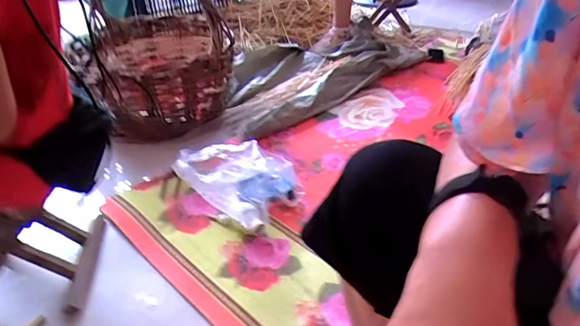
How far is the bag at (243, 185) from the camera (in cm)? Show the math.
Edges: (184, 149), (260, 228)
Physical size: about 24.8 cm
Apparent size = sqrt((260 - 184)^2 + (228 - 149)^2) = 110 px
Focal length: about 440 px
Depth = focal length * physical size / apparent size = 440 * 24.8 / 110 = 99.2 cm
